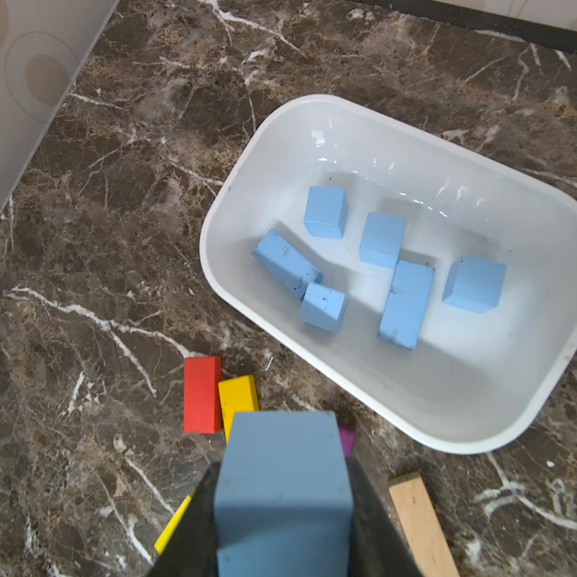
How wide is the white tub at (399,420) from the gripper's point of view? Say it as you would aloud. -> Seventeen centimetres
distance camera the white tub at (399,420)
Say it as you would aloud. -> Twenty centimetres
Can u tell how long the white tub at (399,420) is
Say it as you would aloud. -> Twenty-five centimetres
